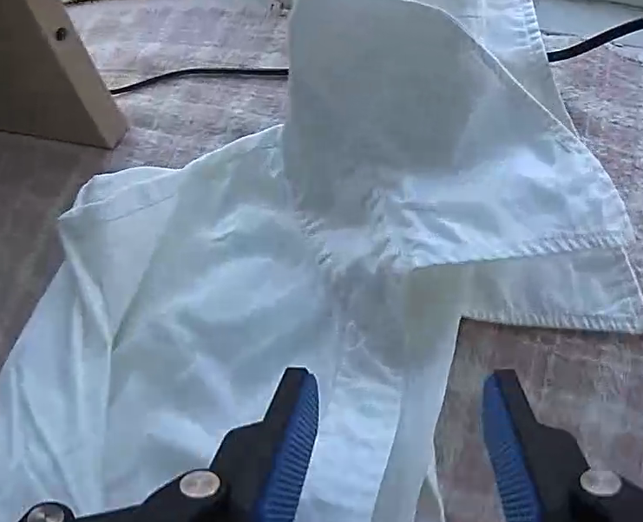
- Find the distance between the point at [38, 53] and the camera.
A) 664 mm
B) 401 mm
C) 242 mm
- C
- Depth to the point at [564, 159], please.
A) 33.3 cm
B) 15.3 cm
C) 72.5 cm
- B
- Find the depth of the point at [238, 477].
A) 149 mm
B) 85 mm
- B
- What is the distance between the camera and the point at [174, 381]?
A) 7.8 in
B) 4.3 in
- A
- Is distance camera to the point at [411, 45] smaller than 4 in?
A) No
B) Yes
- A
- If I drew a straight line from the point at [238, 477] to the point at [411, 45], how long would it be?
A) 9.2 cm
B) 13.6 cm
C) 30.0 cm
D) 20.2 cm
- B
